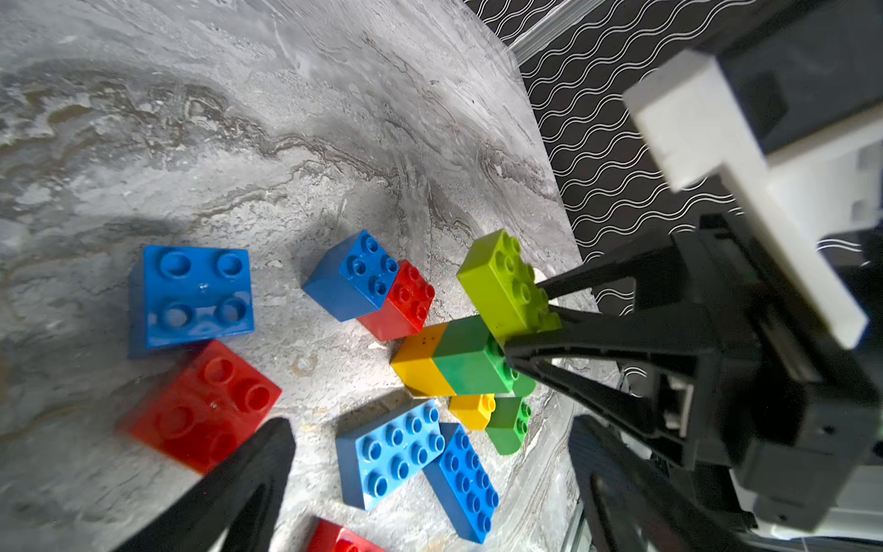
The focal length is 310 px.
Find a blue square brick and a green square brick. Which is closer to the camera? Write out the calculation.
Blue square brick: at (351, 280), depth: about 15.9 cm
Green square brick: at (507, 426), depth: about 25.7 cm
Compare the depths: 15.9 < 25.7
Answer: blue square brick
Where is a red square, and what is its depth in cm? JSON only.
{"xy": [200, 416], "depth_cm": 10.0}
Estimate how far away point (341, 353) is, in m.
0.187
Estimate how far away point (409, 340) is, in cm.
21.8
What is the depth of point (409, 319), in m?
0.183
